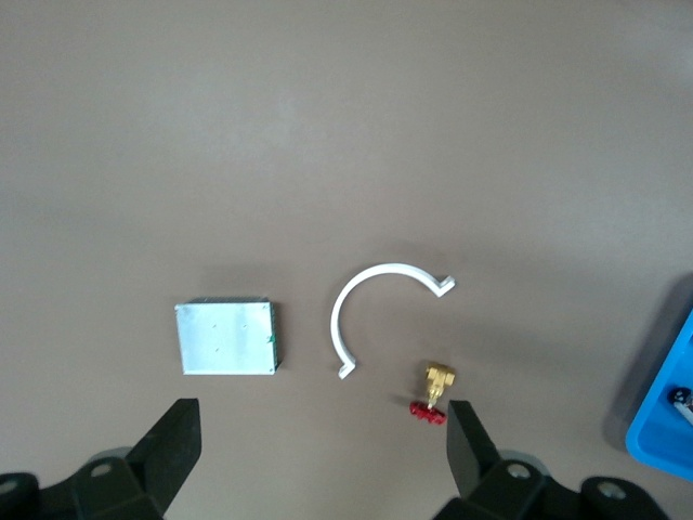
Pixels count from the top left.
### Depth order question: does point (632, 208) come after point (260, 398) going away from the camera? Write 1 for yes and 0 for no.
0

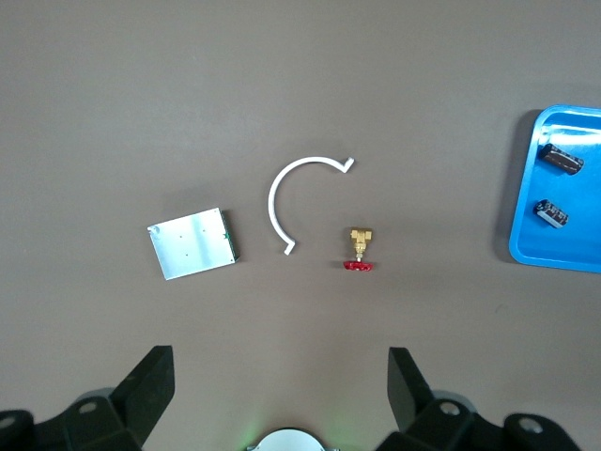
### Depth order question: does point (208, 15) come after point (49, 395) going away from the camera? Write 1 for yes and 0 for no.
0

